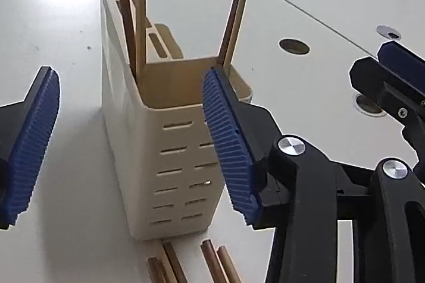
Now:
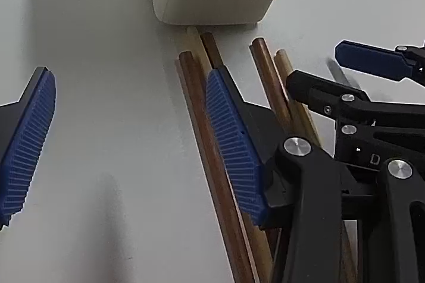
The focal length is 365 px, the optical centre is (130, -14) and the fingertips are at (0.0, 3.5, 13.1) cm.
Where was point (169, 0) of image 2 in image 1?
[136, 227]
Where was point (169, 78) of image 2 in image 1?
[142, 274]
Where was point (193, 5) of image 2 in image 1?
[154, 228]
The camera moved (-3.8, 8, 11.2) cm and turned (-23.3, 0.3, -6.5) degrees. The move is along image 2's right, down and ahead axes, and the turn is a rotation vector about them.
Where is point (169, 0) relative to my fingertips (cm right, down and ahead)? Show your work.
Same point in image 1: (136, 227)
Lens distortion: too large to triangulate
Depth by eye ≈ 22.3 cm
Right of the camera = (x − centre x) × depth ÷ focal length = (169 − 130) × 22.3 ÷ 365 = 2.4 cm
Down from the camera = (y − centre y) × depth ÷ focal length = (0 − (-14)) × 22.3 ÷ 365 = 0.9 cm
Offset = (right, down, depth) − fingertips = (2.4, 0.9, 22.3) − (0.0, 3.5, 13.1) = (2.4, -2.6, 9.2) cm
Would the fingertips close on that exact spot? no
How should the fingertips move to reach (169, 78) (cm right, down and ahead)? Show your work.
Same point in image 1: (142, 274)
Lens distortion: too large to triangulate
Depth by eye ≈ 20.7 cm
Right of the camera ≈ 2.3 cm
Down from the camera ≈ 5.4 cm
Offset = (right, down, depth) − fingertips = (2.3, 5.4, 20.7) − (0.0, 3.5, 13.1) = (2.3, 1.9, 7.6) cm
Would the fingertips close on that exact spot? no
